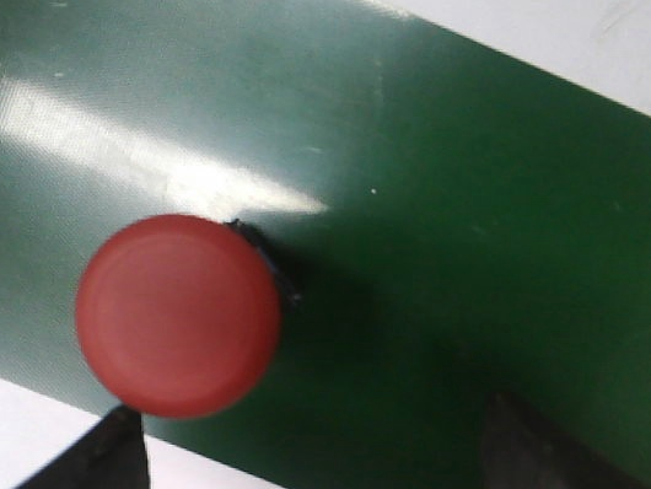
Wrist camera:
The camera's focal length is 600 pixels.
the red button width estimate (inches)	1.3
